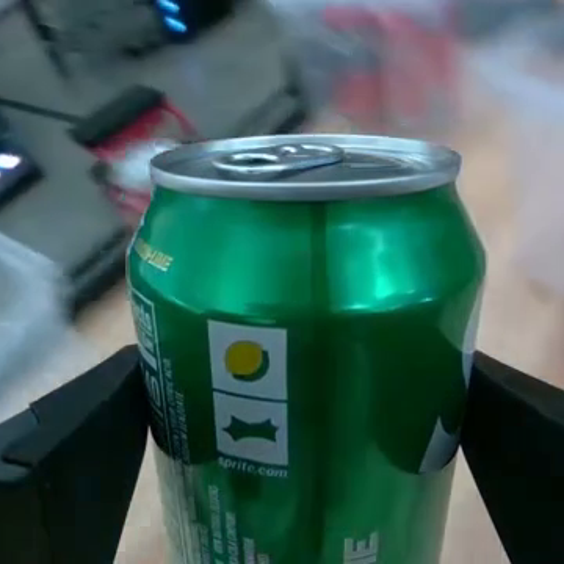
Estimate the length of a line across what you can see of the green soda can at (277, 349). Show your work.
True size ≈ 5.5 cm
Endpoints: (138, 349), (473, 349)
Apparent size = 473 - 138 = 335 px
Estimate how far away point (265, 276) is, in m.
0.070
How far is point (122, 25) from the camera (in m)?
3.371
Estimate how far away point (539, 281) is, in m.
0.348
